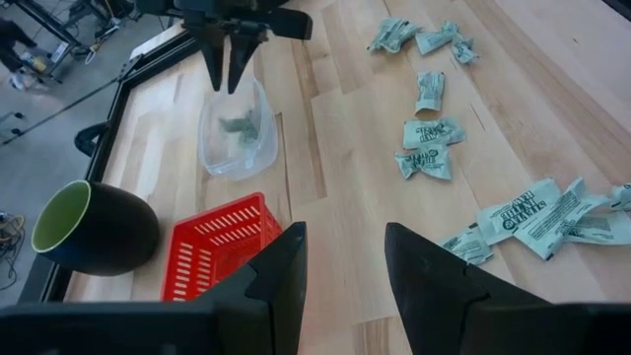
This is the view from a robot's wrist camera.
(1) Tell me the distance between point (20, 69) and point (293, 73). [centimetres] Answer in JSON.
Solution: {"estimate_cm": 456.0}
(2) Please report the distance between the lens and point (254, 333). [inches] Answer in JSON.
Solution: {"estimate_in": 1.9}
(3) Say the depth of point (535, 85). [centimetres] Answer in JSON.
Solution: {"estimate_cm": 29.9}
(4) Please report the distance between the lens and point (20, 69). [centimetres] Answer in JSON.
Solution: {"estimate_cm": 348.7}
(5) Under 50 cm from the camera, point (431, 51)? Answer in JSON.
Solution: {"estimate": true}
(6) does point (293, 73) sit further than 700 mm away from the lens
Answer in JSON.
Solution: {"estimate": false}
